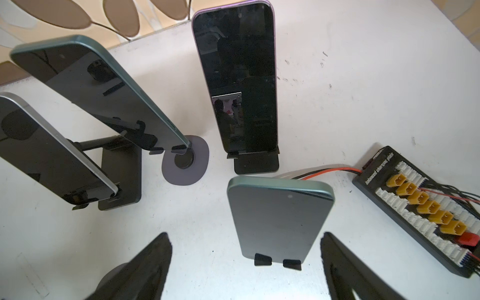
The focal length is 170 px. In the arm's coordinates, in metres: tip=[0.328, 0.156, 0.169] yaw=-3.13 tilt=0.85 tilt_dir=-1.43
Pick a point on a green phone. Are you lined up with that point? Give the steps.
Green phone: pixel (277, 218)
Spot straight below the gripper: (253, 232)
Error right in the picture ≈ 0.021 m
Error up in the picture ≈ 0.011 m
Picture right, in the arm's axes = (cos(yaw), sin(yaw)) = (cos(-3.13), sin(-3.13)) = (-1.000, -0.012)
Picture up, in the arm's axes = (-sin(yaw), cos(yaw)) = (0.012, -1.000)
Move = error right × picture right + error up × picture up = 0.021 × (-1.000, -0.012) + 0.011 × (0.012, -1.000) = (-0.021, -0.011) m
New position = tip + move = (0.328, 0.156) + (-0.021, -0.011) = (0.307, 0.145) m
Distance to move = √((-0.021)² + (-0.011)²) = 0.024 m
Lined up (within 0.02 m)? 0.024 ≥ 0.02, so no
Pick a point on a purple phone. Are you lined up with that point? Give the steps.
Purple phone: pixel (236, 77)
Spot straight below the gripper: (253, 232)
Error right in the picture ≈ -0.010 m
Error up in the picture ≈ 0.130 m
Picture right, in the arm's axes = (cos(yaw), sin(yaw)) = (cos(-3.13), sin(-3.13)) = (-1.000, -0.012)
Picture up, in the arm's axes = (-sin(yaw), cos(yaw)) = (0.012, -1.000)
Move = error right × picture right + error up × picture up = -0.010 × (-1.000, -0.012) + 0.130 × (0.012, -1.000) = (0.012, -0.130) m
New position = tip + move = (0.328, 0.156) + (0.012, -0.130) = (0.340, 0.026) m
Distance to move = √(0.012² + (-0.130)²) = 0.131 m
Lined up (within 0.02 m)? 0.131 ≥ 0.02, so no
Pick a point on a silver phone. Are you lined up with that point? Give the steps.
Silver phone: pixel (47, 155)
Spot straight below the gripper: (253, 232)
Error right in the picture ≈ -0.227 m
Error up in the picture ≈ 0.072 m
Picture right, in the arm's axes = (cos(yaw), sin(yaw)) = (cos(-3.13), sin(-3.13)) = (-1.000, -0.012)
Picture up, in the arm's axes = (-sin(yaw), cos(yaw)) = (0.012, -1.000)
Move = error right × picture right + error up × picture up = -0.227 × (-1.000, -0.012) + 0.072 × (0.012, -1.000) = (0.228, -0.069) m
New position = tip + move = (0.328, 0.156) + (0.228, -0.069) = (0.556, 0.087) m
Distance to move = √(0.228² + (-0.069)²) = 0.238 m
Lined up (within 0.02 m)? 0.238 ≥ 0.02, so no
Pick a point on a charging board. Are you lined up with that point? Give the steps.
Charging board: pixel (428, 207)
Spot straight below the gripper: (253, 232)
Error right in the picture ≈ 0.201 m
Error up in the picture ≈ 0.020 m
Picture right, in the arm's axes = (cos(yaw), sin(yaw)) = (cos(-3.13), sin(-3.13)) = (-1.000, -0.012)
Picture up, in the arm's axes = (-sin(yaw), cos(yaw)) = (0.012, -1.000)
Move = error right × picture right + error up × picture up = 0.201 × (-1.000, -0.012) + 0.020 × (0.012, -1.000) = (-0.201, -0.022) m
New position = tip + move = (0.328, 0.156) + (-0.201, -0.022) = (0.127, 0.134) m
Distance to move = √((-0.201)² + (-0.022)²) = 0.202 m
Lined up (within 0.02 m)? 0.202 ≥ 0.02, so no
